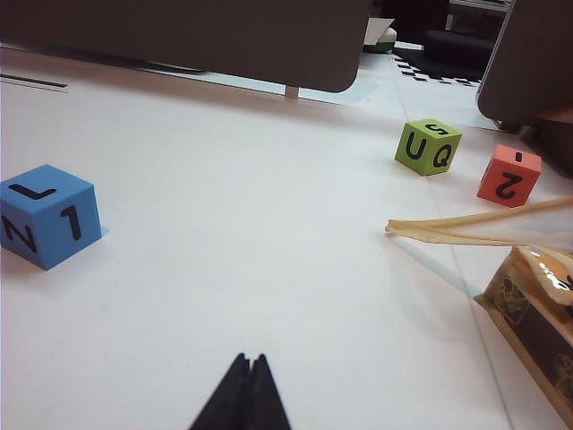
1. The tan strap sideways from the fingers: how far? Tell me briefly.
136 millimetres to the right, approximately.
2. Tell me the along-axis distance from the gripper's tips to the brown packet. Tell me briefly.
Close to 141 millimetres.
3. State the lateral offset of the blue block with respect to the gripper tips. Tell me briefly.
It comes to 162 millimetres to the left.
